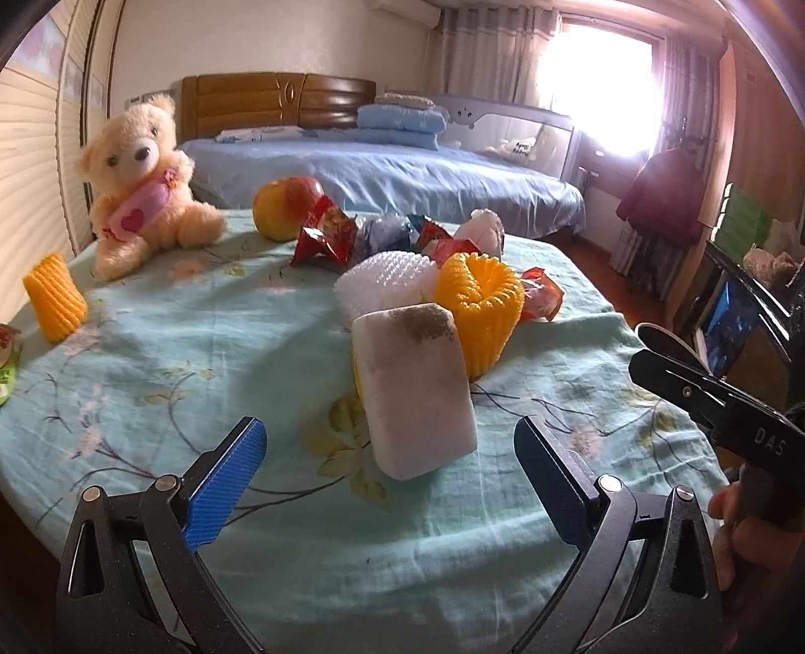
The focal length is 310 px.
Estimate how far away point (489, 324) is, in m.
0.164
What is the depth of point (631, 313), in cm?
142.3
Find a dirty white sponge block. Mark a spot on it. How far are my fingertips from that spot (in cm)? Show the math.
Where the fingertips would meet: at (386, 411), depth ≈ 13.1 cm
Dirty white sponge block: at (409, 359), depth ≈ 13.8 cm
Ahead = object depth - fingertip depth = 13.8 - 13.1 = 0.7 cm
Right of the fingertips ≈ 1.0 cm
Down from the fingertips ≈ -2.2 cm
Distance = √(ahead² + right² + down²) = √(0.7² + 1.0² + (-2.2)²) = 2.5 cm
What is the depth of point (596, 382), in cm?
21.7
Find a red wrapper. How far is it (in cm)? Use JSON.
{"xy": [328, 232], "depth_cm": 32.2}
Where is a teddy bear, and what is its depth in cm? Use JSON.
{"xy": [144, 212], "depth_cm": 25.0}
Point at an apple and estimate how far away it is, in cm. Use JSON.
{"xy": [283, 202], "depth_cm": 32.7}
